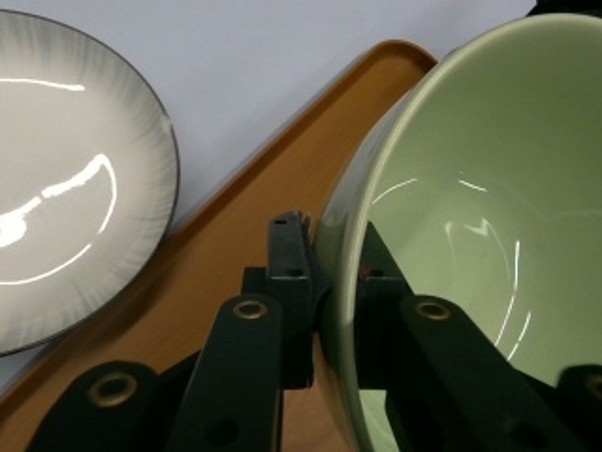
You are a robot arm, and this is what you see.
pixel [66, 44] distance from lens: 22.0 cm
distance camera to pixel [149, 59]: 25.8 cm
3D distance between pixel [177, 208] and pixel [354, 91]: 15.3 cm
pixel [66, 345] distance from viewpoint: 19.4 cm
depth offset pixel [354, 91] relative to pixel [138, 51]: 4.0 cm
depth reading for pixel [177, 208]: 23.7 cm
